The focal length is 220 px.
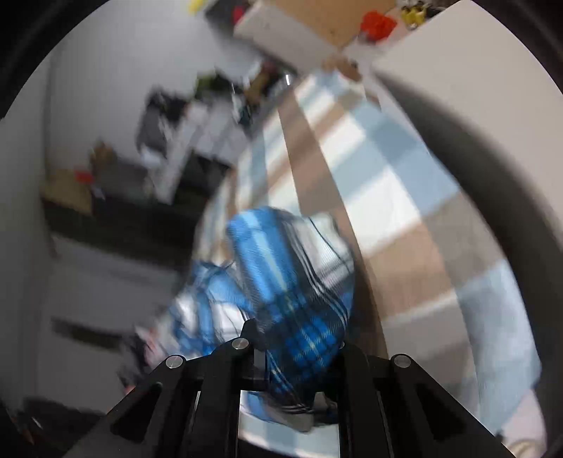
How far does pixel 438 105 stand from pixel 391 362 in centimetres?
15.7

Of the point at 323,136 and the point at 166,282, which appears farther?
the point at 166,282

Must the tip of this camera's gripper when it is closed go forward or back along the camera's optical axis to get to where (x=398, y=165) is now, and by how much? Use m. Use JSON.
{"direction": "forward", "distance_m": 0.027}

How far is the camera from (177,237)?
191.1 cm

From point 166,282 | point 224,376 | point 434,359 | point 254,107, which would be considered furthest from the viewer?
point 166,282

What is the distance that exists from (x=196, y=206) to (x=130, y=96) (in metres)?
1.19

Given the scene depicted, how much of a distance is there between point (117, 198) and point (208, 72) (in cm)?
121.5

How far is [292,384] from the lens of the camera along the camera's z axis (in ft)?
0.23

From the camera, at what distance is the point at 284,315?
7.8cm

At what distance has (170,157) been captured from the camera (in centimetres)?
129.0

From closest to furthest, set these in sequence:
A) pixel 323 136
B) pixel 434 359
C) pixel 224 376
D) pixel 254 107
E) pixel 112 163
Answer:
1. pixel 224 376
2. pixel 434 359
3. pixel 323 136
4. pixel 254 107
5. pixel 112 163

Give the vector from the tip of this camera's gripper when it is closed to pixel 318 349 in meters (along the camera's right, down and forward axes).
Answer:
(0.011, 0.003, -0.054)

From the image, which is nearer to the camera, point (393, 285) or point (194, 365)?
point (194, 365)

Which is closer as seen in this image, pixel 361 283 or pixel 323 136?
pixel 361 283

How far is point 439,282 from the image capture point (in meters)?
0.11

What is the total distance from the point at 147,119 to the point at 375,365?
76.51 inches

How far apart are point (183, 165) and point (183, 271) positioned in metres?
1.45

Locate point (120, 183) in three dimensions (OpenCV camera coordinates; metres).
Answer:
(-1.392, -0.507, 1.392)

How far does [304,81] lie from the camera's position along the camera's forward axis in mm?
364

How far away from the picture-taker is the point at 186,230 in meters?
1.85

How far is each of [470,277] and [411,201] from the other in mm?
71

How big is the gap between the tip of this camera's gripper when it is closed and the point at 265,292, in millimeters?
54

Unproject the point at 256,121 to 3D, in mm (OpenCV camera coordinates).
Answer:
(-159, -655, 1034)

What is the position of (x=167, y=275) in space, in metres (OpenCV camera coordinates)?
(-1.470, 0.389, 2.398)

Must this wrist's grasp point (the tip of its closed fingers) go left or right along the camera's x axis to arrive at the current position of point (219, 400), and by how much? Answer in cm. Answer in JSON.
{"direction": "left", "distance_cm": 2.1}

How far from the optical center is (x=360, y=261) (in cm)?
17.0

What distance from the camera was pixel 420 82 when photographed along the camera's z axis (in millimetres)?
111
